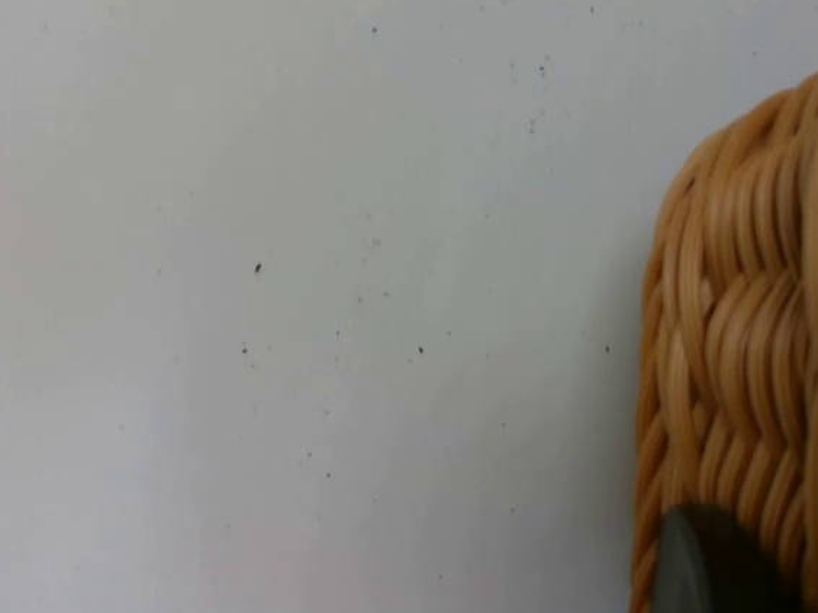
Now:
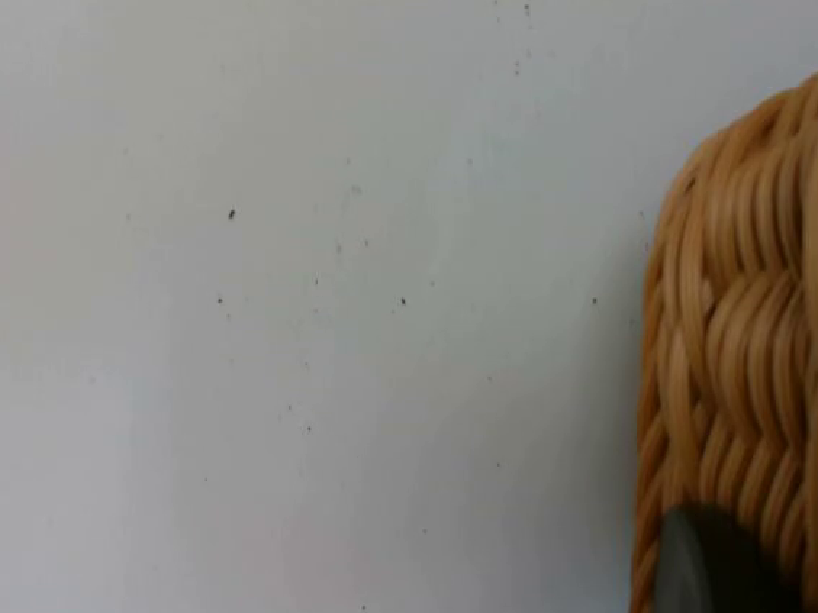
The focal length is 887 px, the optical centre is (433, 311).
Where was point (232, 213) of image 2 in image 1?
[258, 267]
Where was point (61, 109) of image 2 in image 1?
[99, 171]
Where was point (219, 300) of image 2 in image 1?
[245, 351]
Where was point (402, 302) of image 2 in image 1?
[420, 352]
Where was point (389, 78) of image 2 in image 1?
[409, 139]
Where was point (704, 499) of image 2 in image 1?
on the gripper
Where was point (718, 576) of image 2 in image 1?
on the gripper
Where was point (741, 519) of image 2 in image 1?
on the gripper
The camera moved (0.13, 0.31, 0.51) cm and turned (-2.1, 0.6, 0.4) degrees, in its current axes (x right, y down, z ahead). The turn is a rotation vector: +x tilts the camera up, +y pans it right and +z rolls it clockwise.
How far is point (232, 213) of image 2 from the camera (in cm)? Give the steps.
Same point in image 1: (258, 267)
Lens distortion: small
With the camera's turn undone = (258, 267) rotated by (2.1, -0.6, -0.4) degrees = (247, 235)
Shift in y = 235 − 213 = 22 px
Pixels from centre = 235 − 311 = -76 px
Depth = (focal length × move down − pixels from centre × move ahead) / shift = (887 × 0.31 − (-76) × 0.51) / 22 = (274.97 − (-38.76)) / 22 = 313.73 / 22 = 14.3 cm
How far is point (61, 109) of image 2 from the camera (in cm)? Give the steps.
Same point in image 1: (99, 171)
Lens distortion: small
With the camera's turn undone = (99, 171) rotated by (2.1, -0.6, -0.4) degrees = (85, 139)
Shift in y = 139 − 109 = 30 px
Pixels from centre = 139 − 311 = -172 px
Depth = (focal length × move down − pixels from centre × move ahead) / shift = (887 × 0.31 − (-172) × 0.51) / 30 = (274.97 − (-87.72)) / 30 = 362.69 / 30 = 12.1 cm
